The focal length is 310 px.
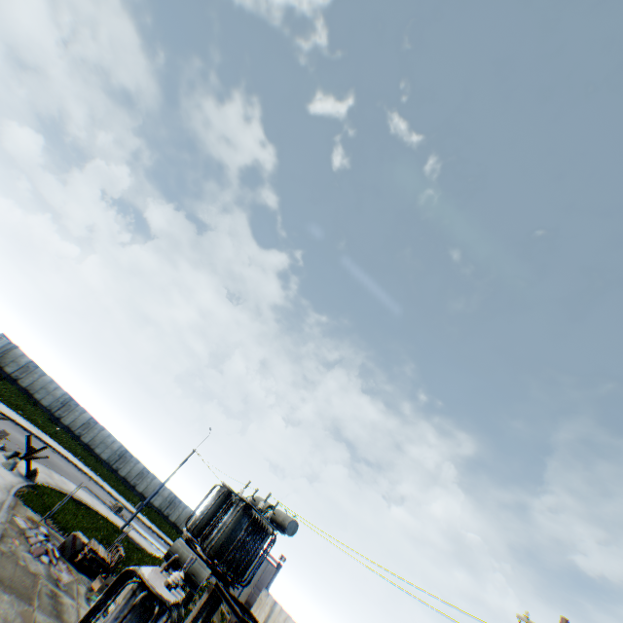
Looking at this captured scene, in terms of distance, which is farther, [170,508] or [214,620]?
[170,508]

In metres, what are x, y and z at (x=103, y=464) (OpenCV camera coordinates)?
(-30.09, 22.19, 45.09)

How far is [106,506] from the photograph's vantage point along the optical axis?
2897 centimetres

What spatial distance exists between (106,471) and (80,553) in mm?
31980

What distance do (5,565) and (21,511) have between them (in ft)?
17.1

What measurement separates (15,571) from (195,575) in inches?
244

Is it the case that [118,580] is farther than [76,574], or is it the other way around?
[76,574]

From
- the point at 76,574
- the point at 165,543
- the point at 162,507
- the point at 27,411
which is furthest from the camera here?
the point at 162,507

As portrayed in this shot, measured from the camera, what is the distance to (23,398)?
126 ft

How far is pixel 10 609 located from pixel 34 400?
1693 inches

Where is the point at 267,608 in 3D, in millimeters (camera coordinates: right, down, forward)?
(-4437, 29789, 31203)

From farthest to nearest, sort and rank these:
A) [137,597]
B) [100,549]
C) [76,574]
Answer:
[100,549] → [76,574] → [137,597]

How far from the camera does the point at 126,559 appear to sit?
20656 millimetres

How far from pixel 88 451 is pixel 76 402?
7.02 m

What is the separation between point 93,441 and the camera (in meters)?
44.9

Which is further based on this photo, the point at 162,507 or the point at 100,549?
the point at 162,507

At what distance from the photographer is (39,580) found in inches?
458

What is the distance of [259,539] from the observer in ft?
49.5

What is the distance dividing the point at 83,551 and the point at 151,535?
2279 centimetres

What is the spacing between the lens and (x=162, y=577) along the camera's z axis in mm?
10445

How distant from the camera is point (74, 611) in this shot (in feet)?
38.6

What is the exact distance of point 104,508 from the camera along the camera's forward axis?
26875 millimetres

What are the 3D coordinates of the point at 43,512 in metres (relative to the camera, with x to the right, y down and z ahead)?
(-14.47, 10.85, 16.81)
